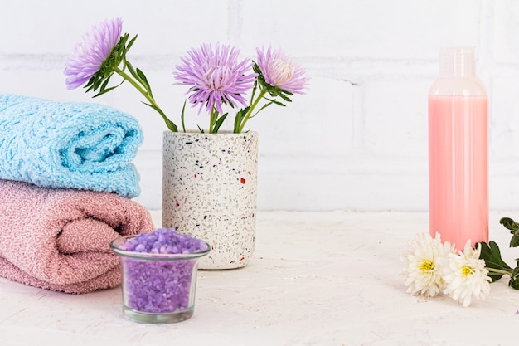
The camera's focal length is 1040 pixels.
Please work out how wide the pink bottle near (x=458, y=152) is.
That'd be about 0.045m.
How big is the pink bottle near (x=458, y=152) along its longest side?
Estimated 0.156m.
How long is the white speckled vase near (x=212, y=192)?
It comes to about 0.109m.
Please compute the straight-line distance between the pink bottle near (x=458, y=152) and the white speckled vase near (x=212, y=192).
Looks like 0.193m.
Estimate the real-world distance between the white chrysanthemum near (x=425, y=265) and the white aster flower near (x=467, y=276).
Somewhere around 0.037m.
